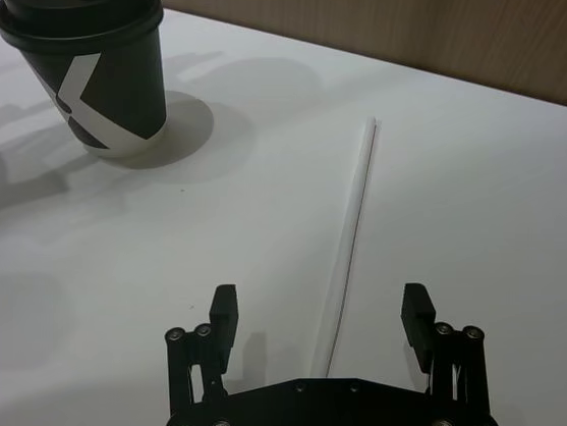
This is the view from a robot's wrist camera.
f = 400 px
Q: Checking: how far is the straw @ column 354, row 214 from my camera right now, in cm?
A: approx. 26.0 centimetres
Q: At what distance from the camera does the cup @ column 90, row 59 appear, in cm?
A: approx. 21.9 centimetres
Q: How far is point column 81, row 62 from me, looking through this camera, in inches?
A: approx. 8.6 inches
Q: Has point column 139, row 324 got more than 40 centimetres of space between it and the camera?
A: no
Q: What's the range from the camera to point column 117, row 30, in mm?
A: approx. 217 millimetres
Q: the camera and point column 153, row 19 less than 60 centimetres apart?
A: yes
